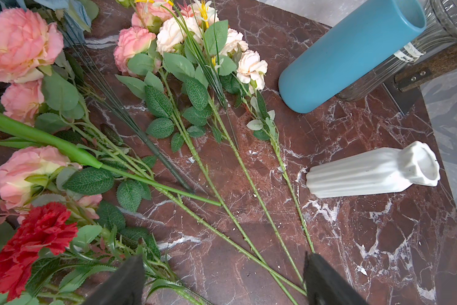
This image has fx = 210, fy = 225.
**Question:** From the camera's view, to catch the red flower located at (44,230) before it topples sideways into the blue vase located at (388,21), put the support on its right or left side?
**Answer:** right

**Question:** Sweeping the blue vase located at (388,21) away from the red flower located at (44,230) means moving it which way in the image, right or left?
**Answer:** right

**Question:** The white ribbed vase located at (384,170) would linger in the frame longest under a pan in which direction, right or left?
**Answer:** right

